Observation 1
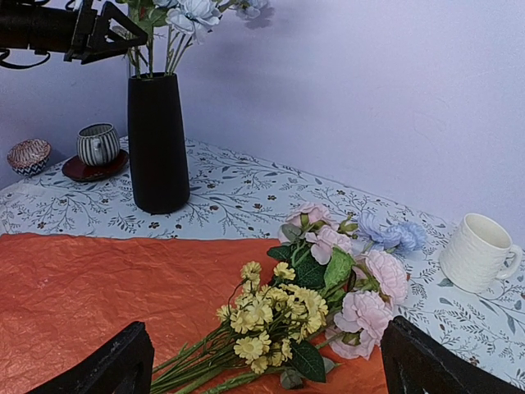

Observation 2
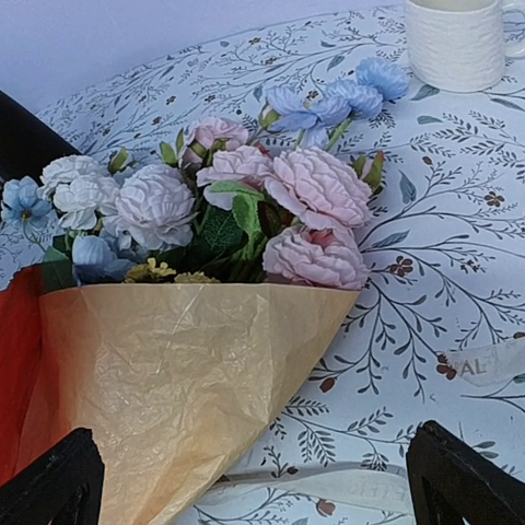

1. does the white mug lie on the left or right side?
Right.
